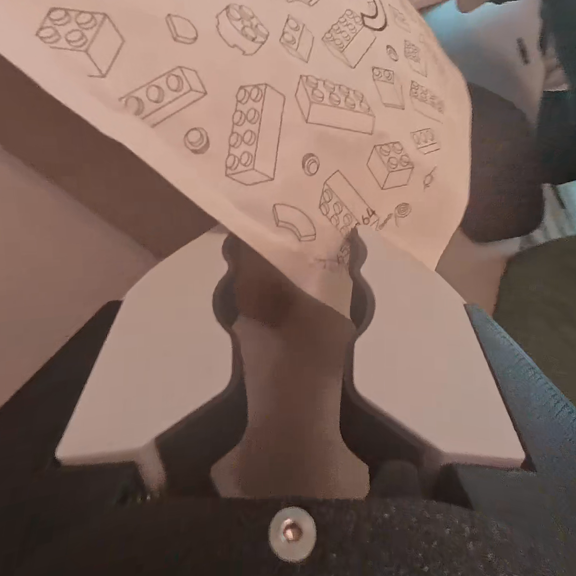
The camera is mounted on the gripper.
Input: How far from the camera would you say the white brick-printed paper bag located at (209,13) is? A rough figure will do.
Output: Approximately 12 cm.
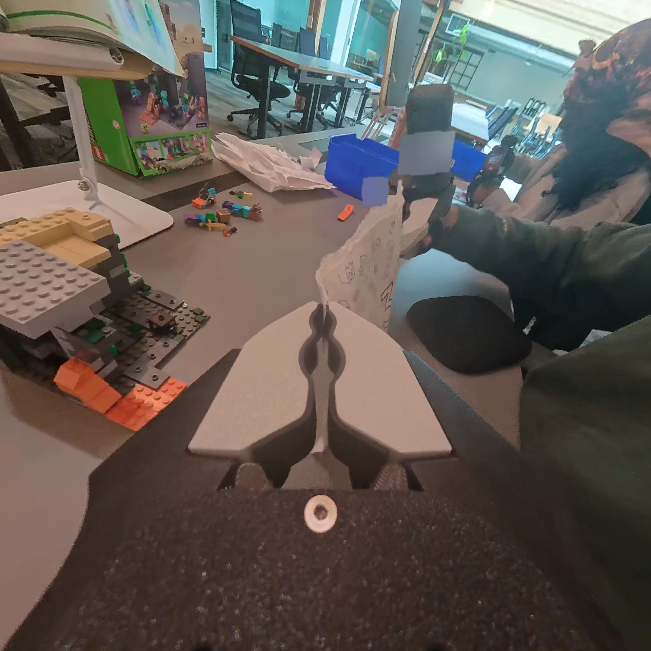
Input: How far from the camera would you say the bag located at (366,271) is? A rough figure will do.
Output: Approximately 17 cm.
